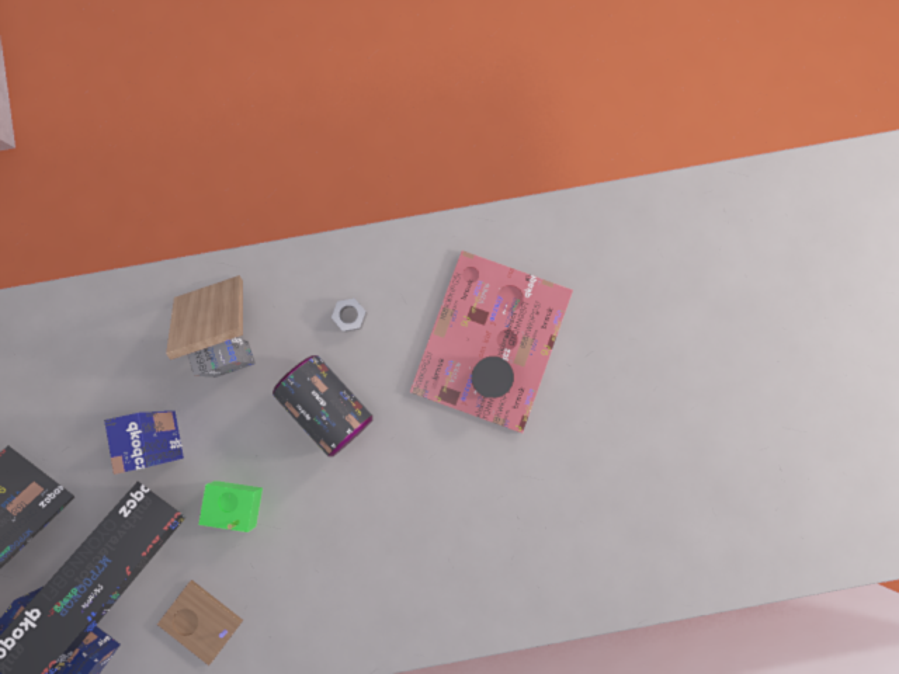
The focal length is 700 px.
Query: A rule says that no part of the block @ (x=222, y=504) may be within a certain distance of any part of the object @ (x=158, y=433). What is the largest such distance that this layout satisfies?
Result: approx. 5.0 centimeters
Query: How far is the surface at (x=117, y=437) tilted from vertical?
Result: approx. 90 degrees
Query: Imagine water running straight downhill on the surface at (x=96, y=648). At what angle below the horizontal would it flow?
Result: approx. 90 degrees
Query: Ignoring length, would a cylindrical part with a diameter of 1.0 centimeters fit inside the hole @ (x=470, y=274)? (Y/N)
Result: Y
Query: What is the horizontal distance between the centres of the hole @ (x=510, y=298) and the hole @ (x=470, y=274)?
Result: approx. 5.9 centimeters
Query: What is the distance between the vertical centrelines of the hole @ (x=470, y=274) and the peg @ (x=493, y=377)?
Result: approx. 13.6 centimeters
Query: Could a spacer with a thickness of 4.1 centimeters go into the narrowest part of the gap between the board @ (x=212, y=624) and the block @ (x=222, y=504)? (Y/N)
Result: Y
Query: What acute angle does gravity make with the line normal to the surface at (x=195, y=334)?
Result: approx. 45 degrees
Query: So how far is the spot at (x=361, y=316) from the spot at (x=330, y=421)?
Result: approx. 14.5 centimeters
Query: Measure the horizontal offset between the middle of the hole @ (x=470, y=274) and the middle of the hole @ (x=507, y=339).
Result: approx. 9.7 centimeters
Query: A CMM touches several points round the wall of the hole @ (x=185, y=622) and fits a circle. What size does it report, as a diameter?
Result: approx. 3.3 centimeters
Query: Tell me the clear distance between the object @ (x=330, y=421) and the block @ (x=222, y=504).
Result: approx. 9.5 centimeters
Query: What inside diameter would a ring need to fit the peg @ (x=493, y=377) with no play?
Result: approx. 5.2 centimeters
